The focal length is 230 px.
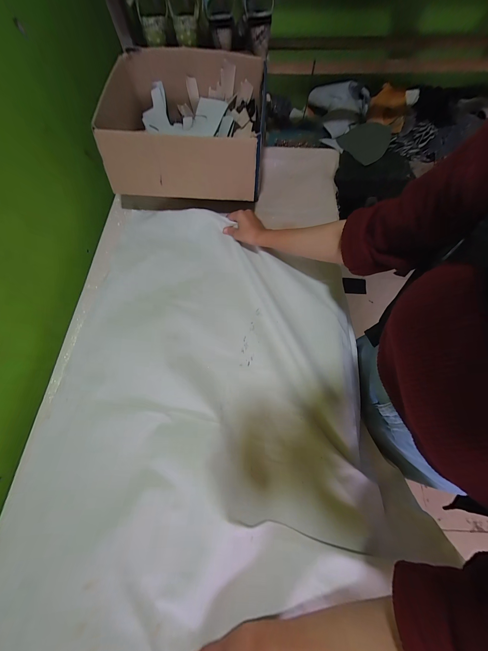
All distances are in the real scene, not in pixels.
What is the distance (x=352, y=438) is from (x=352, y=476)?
6.0 centimetres

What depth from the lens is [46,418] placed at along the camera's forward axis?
1.427 feet

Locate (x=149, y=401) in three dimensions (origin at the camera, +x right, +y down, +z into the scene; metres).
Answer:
(-0.188, 0.151, 0.460)

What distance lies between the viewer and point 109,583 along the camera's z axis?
35.2 centimetres

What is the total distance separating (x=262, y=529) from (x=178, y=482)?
0.505 ft

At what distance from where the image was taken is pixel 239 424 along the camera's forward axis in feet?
1.395

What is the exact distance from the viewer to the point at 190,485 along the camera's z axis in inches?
15.65

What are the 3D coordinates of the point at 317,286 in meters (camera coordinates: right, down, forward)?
(0.163, -0.087, 0.516)

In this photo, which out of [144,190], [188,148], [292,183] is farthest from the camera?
[292,183]

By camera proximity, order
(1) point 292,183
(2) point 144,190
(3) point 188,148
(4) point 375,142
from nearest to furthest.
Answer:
(3) point 188,148, (2) point 144,190, (1) point 292,183, (4) point 375,142

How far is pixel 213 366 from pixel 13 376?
0.376 meters

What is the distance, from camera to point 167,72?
590 millimetres

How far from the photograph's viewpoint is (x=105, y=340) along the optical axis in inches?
19.35

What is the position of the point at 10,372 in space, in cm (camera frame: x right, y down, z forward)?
(-43.7, 8.9, 43.5)

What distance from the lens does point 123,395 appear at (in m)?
0.465

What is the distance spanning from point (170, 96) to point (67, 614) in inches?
42.56

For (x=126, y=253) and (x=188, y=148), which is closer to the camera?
(x=188, y=148)

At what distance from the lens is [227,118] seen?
1.933ft

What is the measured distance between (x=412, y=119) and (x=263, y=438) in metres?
1.148

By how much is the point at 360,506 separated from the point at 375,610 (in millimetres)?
128

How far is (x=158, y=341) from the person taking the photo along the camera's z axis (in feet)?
1.627

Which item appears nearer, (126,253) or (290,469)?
(290,469)
